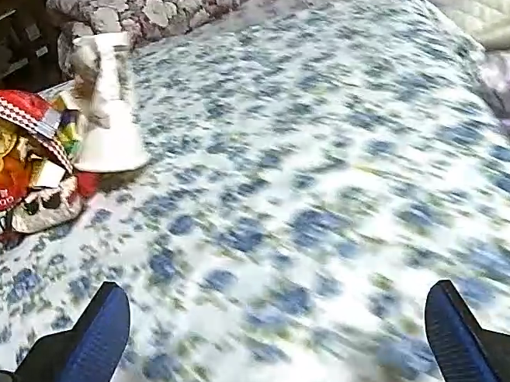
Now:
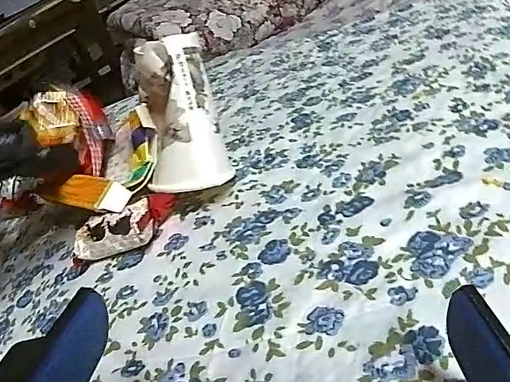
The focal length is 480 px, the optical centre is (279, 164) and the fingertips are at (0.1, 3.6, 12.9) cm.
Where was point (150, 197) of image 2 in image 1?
[78, 175]
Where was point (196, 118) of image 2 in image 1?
[117, 108]
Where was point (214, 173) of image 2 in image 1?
[133, 158]
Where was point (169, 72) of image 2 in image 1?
[98, 66]
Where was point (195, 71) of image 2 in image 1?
[121, 67]
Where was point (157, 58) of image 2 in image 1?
[89, 52]
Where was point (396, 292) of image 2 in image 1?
[278, 259]
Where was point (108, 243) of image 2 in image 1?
[42, 217]
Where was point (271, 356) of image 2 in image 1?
[175, 309]
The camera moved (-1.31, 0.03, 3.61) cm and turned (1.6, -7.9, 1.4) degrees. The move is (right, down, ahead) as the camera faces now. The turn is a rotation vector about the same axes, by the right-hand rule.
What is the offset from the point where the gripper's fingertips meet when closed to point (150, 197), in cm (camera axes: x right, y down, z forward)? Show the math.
In image 1: (78, 175)
Lens distortion: too large to triangulate
Estimated depth ≈ 25.0 cm
Right of the camera ≈ -6.9 cm
Down from the camera ≈ 1.7 cm
Offset = (right, down, depth) - fingertips = (-6.9, 1.7, 25.0) - (0.1, 3.6, 12.9) = (-7.0, -1.9, 12.1) cm
Is that point where the fingertips would close? no
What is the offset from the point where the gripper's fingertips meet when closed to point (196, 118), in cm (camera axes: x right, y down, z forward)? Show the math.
In image 1: (117, 108)
Lens distortion: small
With the camera's turn undone = (117, 108) rotated by (-1.6, 7.9, -1.4) degrees = (187, 126)
Shift in x = 187 - 196 = -9 px, too small to triangulate
Estimated depth ≈ 24.7 cm
Right of the camera = (x - centre x) × depth / focal length = (196 - 279) × 24.7 / 480 = -4.3 cm
Down from the camera = (y - centre y) × depth / focal length = (118 - 164) × 24.7 / 480 = -2.4 cm
Offset = (right, down, depth) - fingertips = (-4.3, -2.4, 24.7) - (0.1, 3.6, 12.9) = (-4.4, -6.0, 11.8) cm
Is that point where the fingertips would close? no
